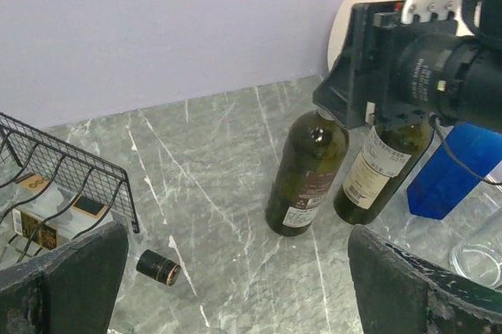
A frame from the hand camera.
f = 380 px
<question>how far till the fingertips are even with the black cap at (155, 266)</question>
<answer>12.9 centimetres.</answer>
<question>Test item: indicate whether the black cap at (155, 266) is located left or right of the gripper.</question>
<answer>Left.</answer>
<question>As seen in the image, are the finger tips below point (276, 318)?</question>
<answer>No.</answer>
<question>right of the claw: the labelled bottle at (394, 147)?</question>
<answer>Yes.</answer>
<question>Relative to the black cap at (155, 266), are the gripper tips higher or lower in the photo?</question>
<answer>Higher.</answer>
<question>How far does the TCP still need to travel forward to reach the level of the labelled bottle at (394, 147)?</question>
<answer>25.7 centimetres.</answer>
